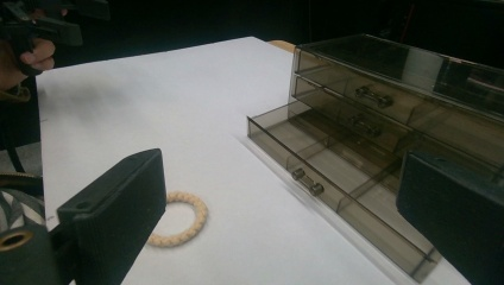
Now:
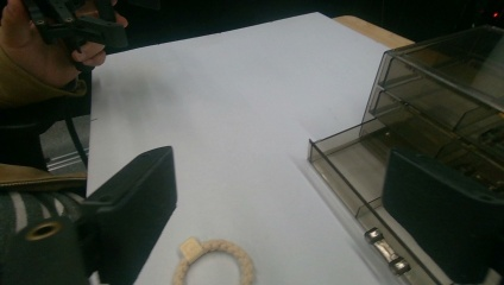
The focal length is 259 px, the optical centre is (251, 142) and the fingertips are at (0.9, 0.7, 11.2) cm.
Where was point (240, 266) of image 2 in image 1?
[195, 209]
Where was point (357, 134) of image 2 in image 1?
[286, 115]
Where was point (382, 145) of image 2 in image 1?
[306, 123]
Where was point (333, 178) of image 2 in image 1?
[267, 145]
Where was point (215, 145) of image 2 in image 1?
[167, 132]
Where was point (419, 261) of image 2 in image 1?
[331, 183]
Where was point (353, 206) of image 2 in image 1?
[283, 160]
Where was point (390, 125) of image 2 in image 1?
[314, 106]
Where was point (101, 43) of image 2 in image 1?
[54, 43]
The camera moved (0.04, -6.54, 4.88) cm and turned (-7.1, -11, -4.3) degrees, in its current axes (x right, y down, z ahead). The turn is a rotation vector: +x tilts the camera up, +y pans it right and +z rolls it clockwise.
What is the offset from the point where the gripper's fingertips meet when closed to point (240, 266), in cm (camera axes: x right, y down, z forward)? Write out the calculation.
Same point in image 1: (195, 209)
Lens distortion: small
With the camera's turn undone = (195, 209) rotated by (7.1, 11, 4.3) degrees = (243, 172)
Parallax in y = 172 - 266 = -94 px
Pixels from centre = 172 - 142 = 30 px
Depth = (focal length * move down - pixels from centre * move ahead) / parallax = (259 * (-6.54) - 30 * 4.88) / (-94) = (-1693.86 - 146.4) / (-94) = -1840.26 / (-94) = 19.6 cm
Right of the camera = (x - centre x) * depth / focal length = (240 - 251) * 19.6 / 259 = -0.8 cm
Down from the camera = (y - centre y) * depth / focal length = (266 - 142) * 19.6 / 259 = 9.4 cm
From the fingertips = (right, down, depth) - fingertips = (-0.8, 9.4, 19.6) - (0.9, 0.7, 11.2) = (-1.7, 8.7, 8.4) cm
Between the fingers? no
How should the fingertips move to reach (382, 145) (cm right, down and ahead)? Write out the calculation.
Same point in image 1: (306, 123)
Lens distortion: small
With the camera's turn undone = (306, 123) rotated by (7.1, 11, 4.3) degrees = (365, 94)
Parallax in y = 94 - 145 = -51 px
Pixels from centre = 94 - 142 = -48 px
Depth = (focal length * move down - pixels from centre * move ahead) / parallax = (259 * (-6.54) - (-48) * 4.88) / (-51) = (-1693.86 - (-234.24)) / (-51) = -1459.62 / (-51) = 28.6 cm
Right of the camera = (x - centre x) * depth / focal length = (382 - 251) * 28.6 / 259 = 14.5 cm
Down from the camera = (y - centre y) * depth / focal length = (145 - 142) * 28.6 / 259 = 0.3 cm
From the fingertips = (right, down, depth) - fingertips = (14.5, 0.3, 28.6) - (0.9, 0.7, 11.2) = (13.6, -0.4, 17.4) cm
Between the fingers? no
